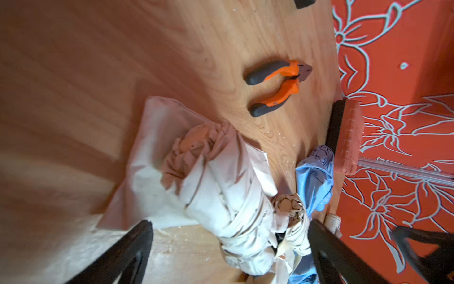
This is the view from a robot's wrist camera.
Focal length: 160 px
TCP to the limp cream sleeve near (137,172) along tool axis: 1.7 centimetres
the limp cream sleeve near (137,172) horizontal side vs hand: Left
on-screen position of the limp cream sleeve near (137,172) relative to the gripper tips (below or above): Above
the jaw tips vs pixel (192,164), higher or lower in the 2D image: Lower
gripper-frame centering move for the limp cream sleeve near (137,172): Left 5.7 centimetres / up 2.5 centimetres
